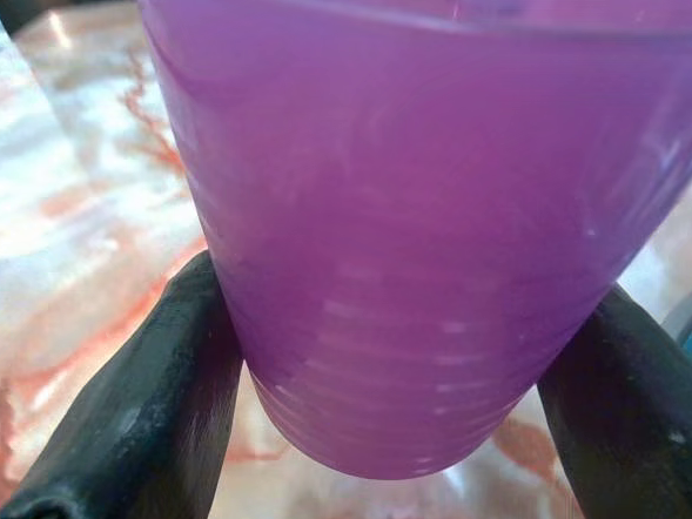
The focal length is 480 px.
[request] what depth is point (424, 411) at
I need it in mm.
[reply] Depth: 66 millimetres.
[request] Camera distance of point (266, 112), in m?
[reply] It's 0.052 metres away.
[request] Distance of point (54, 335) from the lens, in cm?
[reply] Close to 19.8 centimetres.
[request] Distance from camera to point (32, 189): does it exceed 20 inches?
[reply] no
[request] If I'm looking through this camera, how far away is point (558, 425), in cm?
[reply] About 7.5 centimetres from the camera.
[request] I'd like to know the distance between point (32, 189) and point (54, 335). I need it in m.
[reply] My estimate is 0.139 metres.
